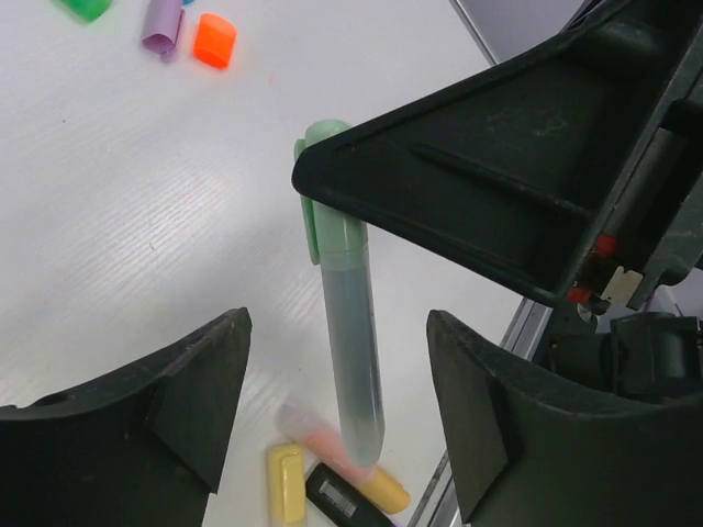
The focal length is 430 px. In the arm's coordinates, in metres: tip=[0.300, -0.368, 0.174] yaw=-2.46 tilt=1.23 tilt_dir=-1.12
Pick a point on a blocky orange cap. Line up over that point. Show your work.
Blocky orange cap: pixel (215, 37)
Going straight down, the gripper lands at: (337, 316)
Offset right in the picture ≈ -0.023 m
Offset up in the picture ≈ 0.219 m
Picture right, in the arm's axes = (cos(yaw), sin(yaw)) = (cos(-2.46), sin(-2.46)) = (-0.777, -0.630)
Picture up, in the arm's axes = (-sin(yaw), cos(yaw)) = (0.630, -0.777)
Move = offset right × picture right + offset up × picture up = -0.023 × (-0.777, -0.630) + 0.219 × (0.630, -0.777) = (0.156, -0.156) m
Target = tip + move = (0.300, -0.368) + (0.156, -0.156) = (0.456, -0.524) m
Distance to move = √(0.156² + (-0.156)²) = 0.221 m
Lined up before moving (within 0.02 m)? 0.221 ≥ 0.02, so no
